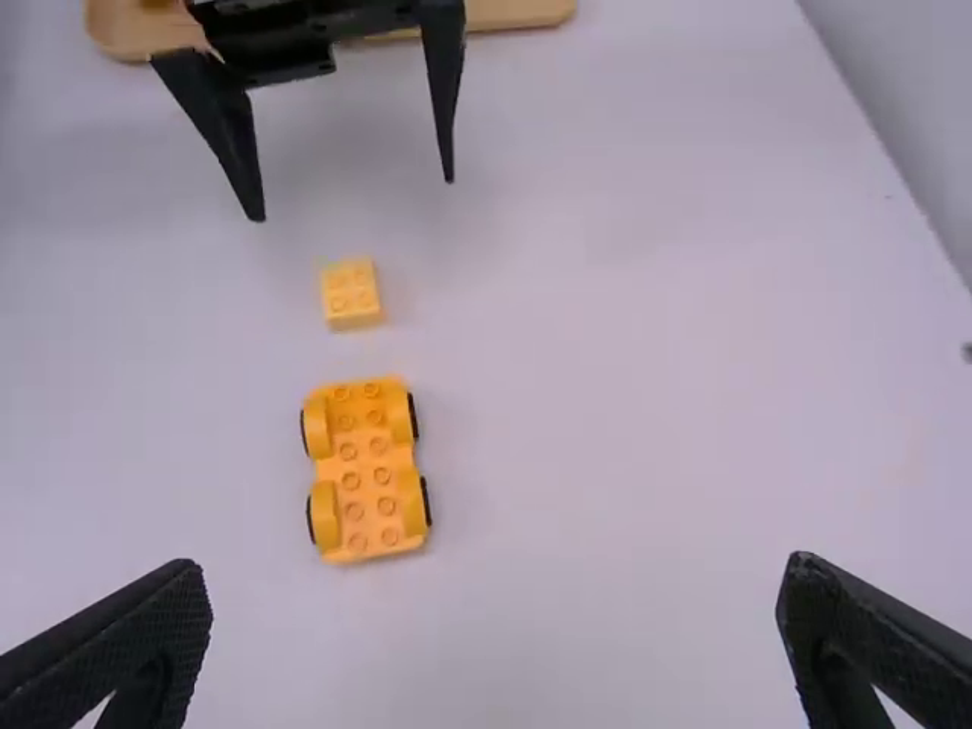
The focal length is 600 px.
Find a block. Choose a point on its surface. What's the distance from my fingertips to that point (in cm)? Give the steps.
Where the fingertips would meet: at (492, 589), depth: about 9.5 cm
Block: at (350, 281), depth: about 35.7 cm
Ahead = object depth - fingertip depth = 35.7 - 9.5 = 26.2 cm
Right of the fingertips: about -8.3 cm
Down from the fingertips: about -8.9 cm
Straight-line distance = sqrt(ahead^2 + right^2 + down^2) = sqrt(26.2^2 + (-8.3)^2 + (-8.9)^2) = 28.9 cm
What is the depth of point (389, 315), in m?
0.373
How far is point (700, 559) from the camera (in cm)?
32.9
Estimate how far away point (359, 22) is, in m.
0.274
